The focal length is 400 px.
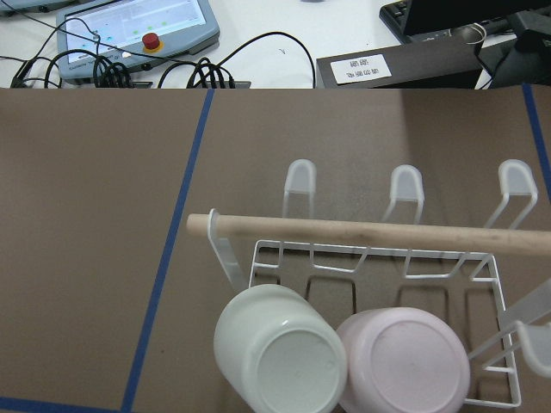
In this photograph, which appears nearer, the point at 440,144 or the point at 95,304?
the point at 95,304

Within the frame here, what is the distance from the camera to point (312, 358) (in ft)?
0.667

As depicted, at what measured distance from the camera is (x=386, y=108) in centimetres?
49.6

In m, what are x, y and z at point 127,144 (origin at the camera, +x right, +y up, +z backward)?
(-0.188, 0.077, -0.504)

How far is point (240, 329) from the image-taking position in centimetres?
22.9

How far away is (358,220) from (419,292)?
94 mm

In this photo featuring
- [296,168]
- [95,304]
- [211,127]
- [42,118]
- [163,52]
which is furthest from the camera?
[163,52]

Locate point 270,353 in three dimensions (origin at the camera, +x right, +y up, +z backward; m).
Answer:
(-0.003, -0.075, -0.202)

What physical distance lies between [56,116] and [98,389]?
367 mm

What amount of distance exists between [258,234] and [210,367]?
188 millimetres

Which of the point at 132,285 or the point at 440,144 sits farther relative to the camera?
the point at 440,144

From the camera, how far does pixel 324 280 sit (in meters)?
0.387

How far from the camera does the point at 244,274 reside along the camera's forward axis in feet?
1.311

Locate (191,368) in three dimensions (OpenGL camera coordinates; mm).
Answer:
(-76, -147, -358)

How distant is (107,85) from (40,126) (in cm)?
15.9

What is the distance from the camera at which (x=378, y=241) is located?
0.221 m

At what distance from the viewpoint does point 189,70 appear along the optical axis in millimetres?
707

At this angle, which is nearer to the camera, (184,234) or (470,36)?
(184,234)

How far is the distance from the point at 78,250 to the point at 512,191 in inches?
16.10

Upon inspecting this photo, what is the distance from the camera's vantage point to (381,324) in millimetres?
208

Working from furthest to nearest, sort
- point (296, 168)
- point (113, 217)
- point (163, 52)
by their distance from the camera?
1. point (163, 52)
2. point (113, 217)
3. point (296, 168)

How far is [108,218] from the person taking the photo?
449 millimetres

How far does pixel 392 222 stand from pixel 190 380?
24.8cm
